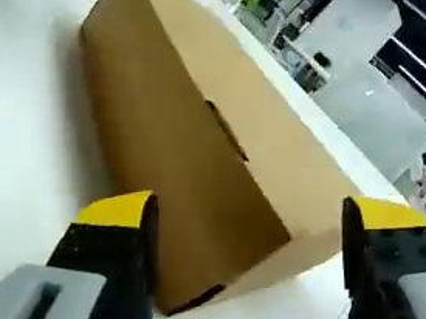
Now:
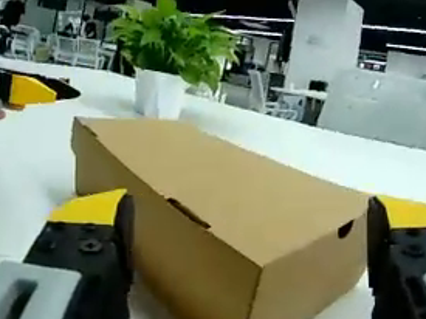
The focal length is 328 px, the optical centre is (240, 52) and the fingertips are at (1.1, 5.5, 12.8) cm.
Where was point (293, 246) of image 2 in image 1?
[318, 227]
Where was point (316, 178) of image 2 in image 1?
[325, 150]
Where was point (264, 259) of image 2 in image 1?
[292, 229]
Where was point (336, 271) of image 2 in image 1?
[308, 260]
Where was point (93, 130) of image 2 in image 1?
out of view
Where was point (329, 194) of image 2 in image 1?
[333, 170]
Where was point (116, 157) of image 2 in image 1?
[160, 20]
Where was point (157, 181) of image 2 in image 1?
[197, 75]
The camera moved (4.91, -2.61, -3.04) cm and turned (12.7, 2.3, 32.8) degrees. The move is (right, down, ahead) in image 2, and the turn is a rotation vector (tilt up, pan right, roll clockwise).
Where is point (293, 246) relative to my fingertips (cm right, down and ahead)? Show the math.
Same point in image 1: (318, 227)
Lens distortion: too large to triangulate
Depth: about 14.9 cm
Right of the camera: about 2.8 cm
Down from the camera: about 10.3 cm
Offset = (right, down, depth) - fingertips = (2.8, 10.3, 14.9) - (1.1, 5.5, 12.8) = (1.7, 4.8, 2.1) cm
Is that point where the fingertips would close? no
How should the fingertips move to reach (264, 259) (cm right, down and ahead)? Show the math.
Same point in image 1: (292, 229)
Lens distortion: too large to triangulate
Depth: about 13.3 cm
Right of the camera: about 1.1 cm
Down from the camera: about 9.9 cm
Offset = (right, down, depth) - fingertips = (1.1, 9.9, 13.3) - (1.1, 5.5, 12.8) = (0.0, 4.4, 0.5) cm
Is that point where the fingertips would close? no
